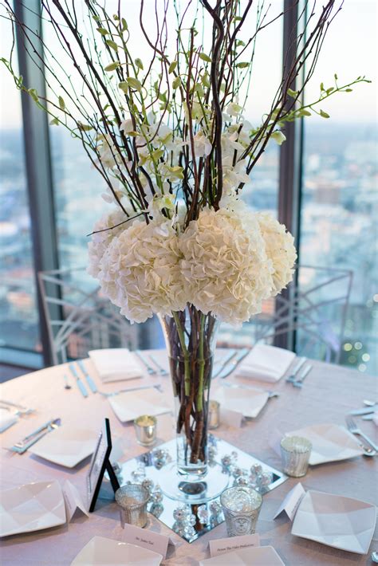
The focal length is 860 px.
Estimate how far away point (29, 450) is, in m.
1.86
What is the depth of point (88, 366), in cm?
228.5
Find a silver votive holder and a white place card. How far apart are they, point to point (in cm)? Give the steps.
Silver votive holder: at (241, 509), depth ≈ 159.4 cm
White place card: at (147, 539), depth ≈ 157.5 cm
Gap across the image ≈ 18.1 cm
Depth gap = 159.4 − 157.5 = 1.9 cm
Straight-line distance = √(gap across the image² + depth gap²) = √(18.1² + 1.9²) = 18.2 cm
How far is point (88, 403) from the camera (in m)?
2.07
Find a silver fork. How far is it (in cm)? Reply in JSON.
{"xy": [131, 390], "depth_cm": 213.9}
